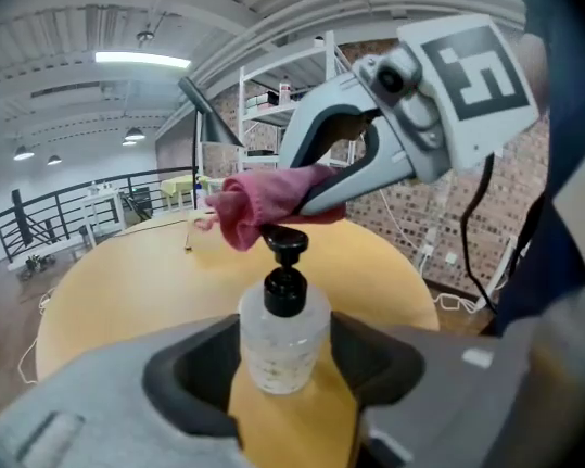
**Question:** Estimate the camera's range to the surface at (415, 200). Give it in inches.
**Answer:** About 49.6in

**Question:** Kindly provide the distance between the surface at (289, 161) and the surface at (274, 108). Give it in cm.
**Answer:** About 138.4cm

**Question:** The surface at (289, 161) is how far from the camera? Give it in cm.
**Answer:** About 13.3cm

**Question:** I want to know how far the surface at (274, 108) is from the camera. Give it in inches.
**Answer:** About 44.2in

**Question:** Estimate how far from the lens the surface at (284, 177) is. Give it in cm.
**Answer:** About 11.1cm

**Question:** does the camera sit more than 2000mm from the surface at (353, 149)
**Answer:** No

